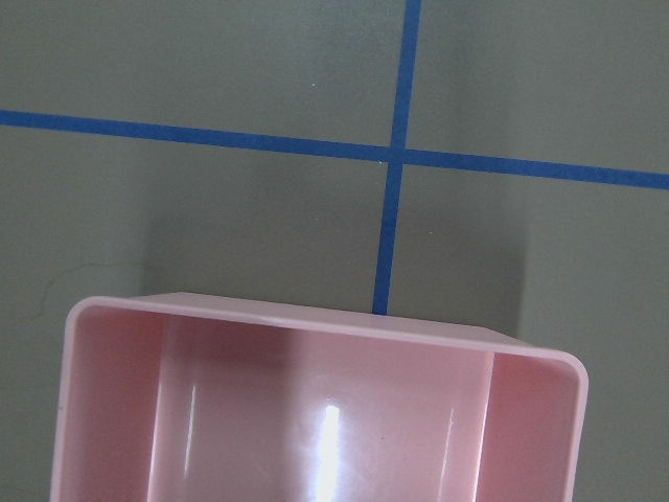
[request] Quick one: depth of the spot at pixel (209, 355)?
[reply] 326 millimeters.
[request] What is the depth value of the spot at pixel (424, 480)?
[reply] 325 millimeters.
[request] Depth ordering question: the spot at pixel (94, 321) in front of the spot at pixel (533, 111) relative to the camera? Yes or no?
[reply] Yes.
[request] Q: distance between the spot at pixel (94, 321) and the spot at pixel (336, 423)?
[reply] 168 millimeters.
